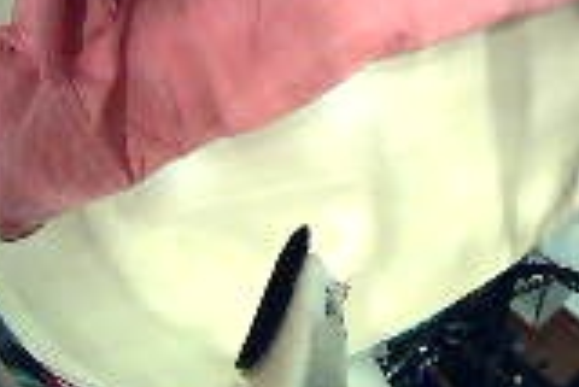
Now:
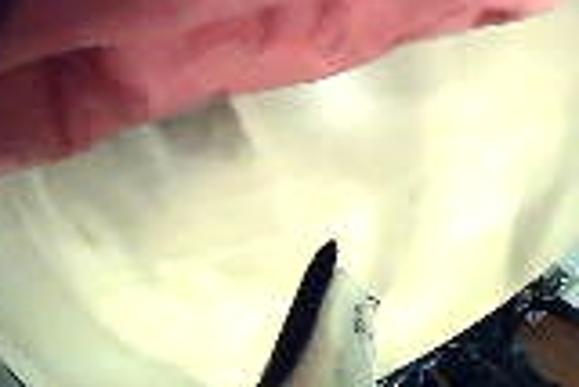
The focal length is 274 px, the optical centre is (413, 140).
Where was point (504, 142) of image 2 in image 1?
[473, 124]
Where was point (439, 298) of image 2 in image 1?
[428, 261]
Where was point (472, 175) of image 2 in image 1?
[448, 148]
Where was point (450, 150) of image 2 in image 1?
[428, 125]
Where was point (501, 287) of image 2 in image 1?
[482, 267]
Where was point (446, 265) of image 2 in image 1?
[432, 228]
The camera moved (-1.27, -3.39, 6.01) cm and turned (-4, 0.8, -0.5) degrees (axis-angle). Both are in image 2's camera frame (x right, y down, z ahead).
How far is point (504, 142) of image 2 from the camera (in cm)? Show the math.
Match in image 1: (473, 124)
Lens distortion: small
With the camera's turn undone = (473, 124) rotated by (4, -0.8, 0.5) degrees = (470, 105)
Disparity in y = 105 - 142 = -37 px
Pixels from centre = 105 - 140 = -35 px
Depth = (focal length * move down - pixels from centre * move ahead) / disparity = (274 * (-3.39) - (-35) * 6.01) / (-37) = (-928.86 - (-210.35)) / (-37) = -718.51 / (-37) = 19.4 cm
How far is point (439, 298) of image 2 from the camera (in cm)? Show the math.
Match in image 1: (428, 261)
Lens distortion: too large to triangulate
Depth by eye ~ 22.9 cm
